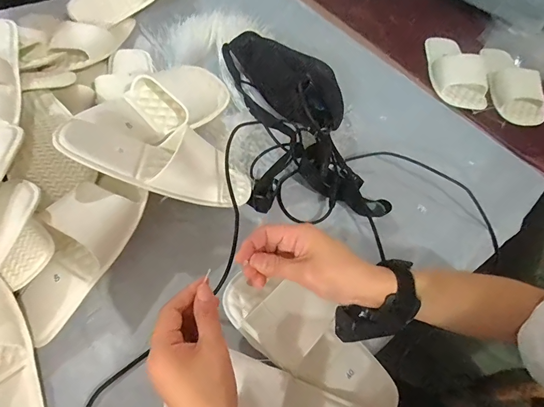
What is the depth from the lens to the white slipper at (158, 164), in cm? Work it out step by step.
Opposite edges: (55, 132), (250, 190)
Real size across the line of sight ≈ 27.3 cm
Size in pixels = sqrt((250 - 55)^2 + (190 - 132)^2) = 203 px
Focal length ≈ 350 px
Depth = focal length * real size / size in pixels = 350 * 27.3 / 203 = 47.1 cm
